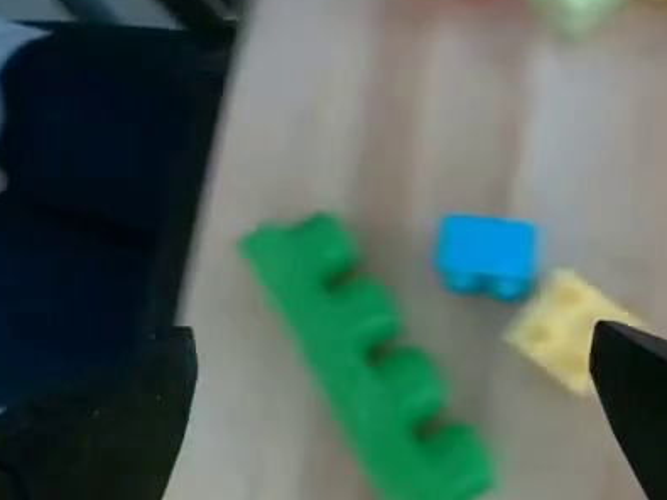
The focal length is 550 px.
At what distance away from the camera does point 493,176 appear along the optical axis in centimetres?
22.1

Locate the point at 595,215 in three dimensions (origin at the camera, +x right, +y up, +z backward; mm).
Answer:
(100, 13, -206)

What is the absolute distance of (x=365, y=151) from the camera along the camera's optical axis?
242mm

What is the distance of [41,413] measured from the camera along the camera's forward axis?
7.1 centimetres

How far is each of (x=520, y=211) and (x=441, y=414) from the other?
0.278 feet

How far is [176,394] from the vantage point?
9.7 centimetres

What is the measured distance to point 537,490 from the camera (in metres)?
0.191

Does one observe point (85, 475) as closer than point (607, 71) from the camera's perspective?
Yes

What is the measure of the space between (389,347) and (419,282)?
28 mm

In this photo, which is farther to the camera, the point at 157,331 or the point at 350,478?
the point at 157,331

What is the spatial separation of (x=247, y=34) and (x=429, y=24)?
9.0 centimetres

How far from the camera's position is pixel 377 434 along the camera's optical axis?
181 millimetres

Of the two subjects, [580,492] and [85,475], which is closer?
[85,475]

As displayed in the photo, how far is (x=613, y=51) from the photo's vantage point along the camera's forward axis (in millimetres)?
217

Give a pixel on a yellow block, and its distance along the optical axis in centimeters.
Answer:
(568, 328), 18.2 centimeters

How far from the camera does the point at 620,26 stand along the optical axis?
0.718 feet

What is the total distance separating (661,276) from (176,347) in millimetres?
176

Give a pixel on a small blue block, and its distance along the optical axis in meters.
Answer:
[483, 252], 0.185 meters

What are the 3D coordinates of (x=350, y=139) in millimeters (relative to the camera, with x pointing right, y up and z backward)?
(8, 49, -245)
